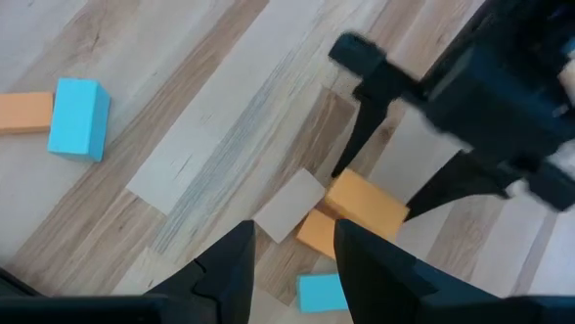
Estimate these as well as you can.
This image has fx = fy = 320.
Of the orange block near x=15, y=113 or the orange-tan block near x=363, y=204, which would a left-moving sweep hit last? -> the orange block
After rotating the picture half a turn, is the orange-tan block near x=363, y=204 on the right or left of the orange block near x=15, y=113? -> left
Cropping slivers off the image's upper edge, which object is lost sooner, the orange-tan block near x=363, y=204 or the light blue block near x=78, y=130? -> the light blue block
